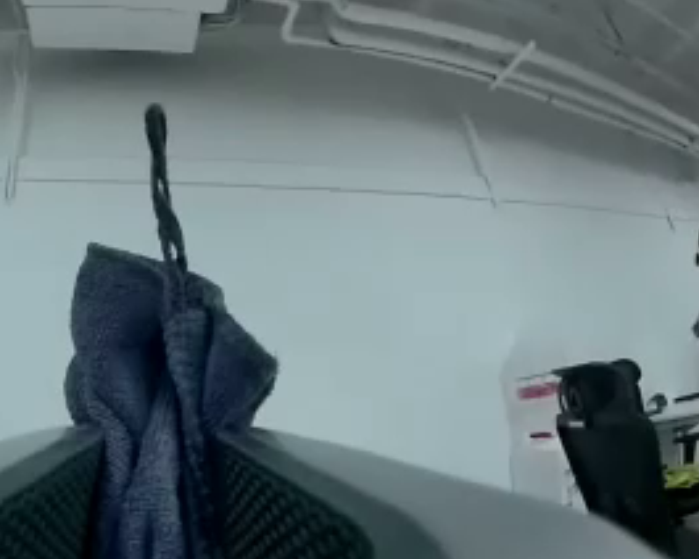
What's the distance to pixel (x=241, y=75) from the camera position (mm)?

Somewhere near 2064 mm.

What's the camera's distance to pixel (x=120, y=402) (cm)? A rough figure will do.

Maybe 9 cm.

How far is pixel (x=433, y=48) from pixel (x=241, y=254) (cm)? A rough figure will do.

roughly 154 cm

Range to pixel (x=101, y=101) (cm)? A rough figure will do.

It's 161 cm away.

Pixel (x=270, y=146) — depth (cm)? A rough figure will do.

It's about 196 cm away.

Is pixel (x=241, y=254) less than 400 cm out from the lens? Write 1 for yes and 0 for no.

1

